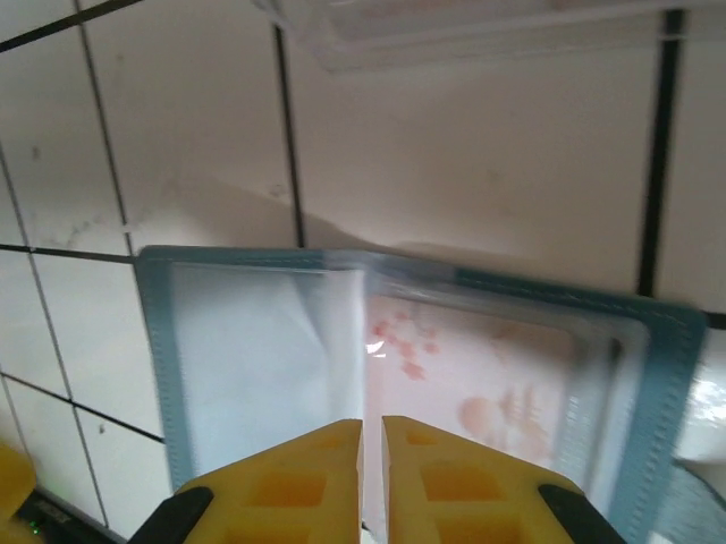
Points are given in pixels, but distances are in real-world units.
Euclidean distance point column 564, row 370 to point column 600, row 302: 22 mm
Euclidean distance point column 588, row 169 to point column 303, row 294: 90 mm
Euclidean distance point column 99, row 380 to point column 601, row 408: 256 mm
far object point column 99, row 380 vs point column 600, row 302: Point column 99, row 380
depth of point column 601, row 408: 115 mm
nearer the camera, point column 379, row 384 or point column 564, row 370: Point column 564, row 370
